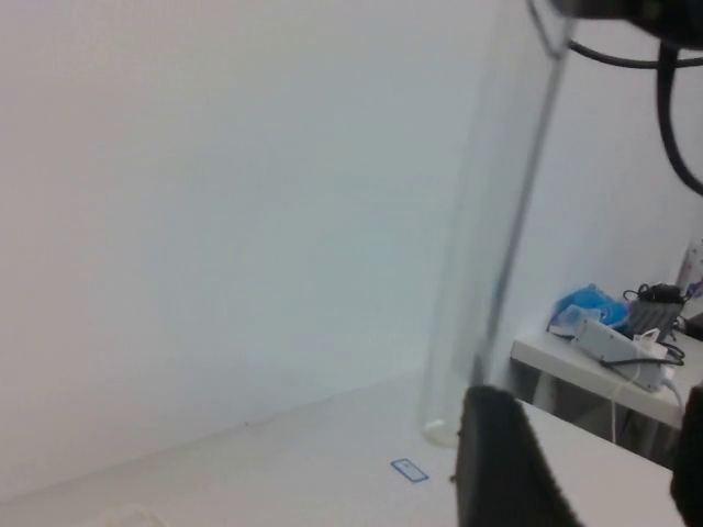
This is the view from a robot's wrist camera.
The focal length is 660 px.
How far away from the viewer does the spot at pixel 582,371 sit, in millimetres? About 923 millimetres from the camera.
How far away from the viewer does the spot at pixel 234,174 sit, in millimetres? About 517 millimetres from the camera.
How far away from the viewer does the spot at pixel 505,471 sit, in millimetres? About 80 millimetres from the camera.
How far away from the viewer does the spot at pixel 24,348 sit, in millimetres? About 431 millimetres from the camera.
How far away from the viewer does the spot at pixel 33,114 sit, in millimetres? About 393 millimetres from the camera.
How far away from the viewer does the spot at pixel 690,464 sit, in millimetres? About 115 millimetres from the camera.
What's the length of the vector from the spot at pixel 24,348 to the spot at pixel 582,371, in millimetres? About 731 millimetres apart.
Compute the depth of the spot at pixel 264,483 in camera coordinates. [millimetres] That's 535 millimetres.
